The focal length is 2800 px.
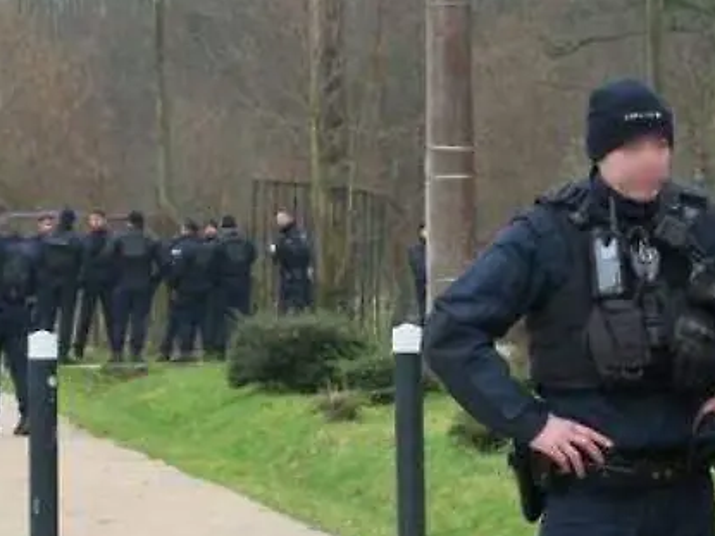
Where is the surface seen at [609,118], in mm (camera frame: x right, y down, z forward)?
(539, -322, 6008)

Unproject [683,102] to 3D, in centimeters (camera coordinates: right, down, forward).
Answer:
(598, -305, 5146)

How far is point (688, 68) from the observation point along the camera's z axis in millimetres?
52104

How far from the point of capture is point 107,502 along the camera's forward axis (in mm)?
17461

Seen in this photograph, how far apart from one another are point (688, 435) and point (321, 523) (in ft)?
33.7

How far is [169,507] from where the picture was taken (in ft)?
56.0

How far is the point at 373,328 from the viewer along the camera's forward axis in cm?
2876

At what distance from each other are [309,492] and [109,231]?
14.2 meters

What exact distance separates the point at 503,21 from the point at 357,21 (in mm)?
2741

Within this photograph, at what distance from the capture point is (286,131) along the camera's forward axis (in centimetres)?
5419

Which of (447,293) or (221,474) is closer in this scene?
(447,293)

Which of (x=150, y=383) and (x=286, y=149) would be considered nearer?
(x=150, y=383)

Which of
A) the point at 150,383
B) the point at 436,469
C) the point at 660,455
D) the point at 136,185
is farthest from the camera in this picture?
the point at 136,185

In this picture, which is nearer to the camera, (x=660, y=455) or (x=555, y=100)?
(x=660, y=455)

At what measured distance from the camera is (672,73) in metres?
52.6

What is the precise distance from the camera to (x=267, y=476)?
19.5 meters

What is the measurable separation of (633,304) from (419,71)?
45.3 meters

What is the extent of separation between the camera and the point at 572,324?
237 inches

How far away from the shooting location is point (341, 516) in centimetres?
1666

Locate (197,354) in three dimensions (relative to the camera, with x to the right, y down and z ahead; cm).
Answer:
(-189, 102, 3336)

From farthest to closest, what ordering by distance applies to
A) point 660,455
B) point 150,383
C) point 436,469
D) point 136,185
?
point 136,185 > point 150,383 > point 436,469 > point 660,455

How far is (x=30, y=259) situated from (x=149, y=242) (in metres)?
2.40

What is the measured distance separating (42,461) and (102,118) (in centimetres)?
4935
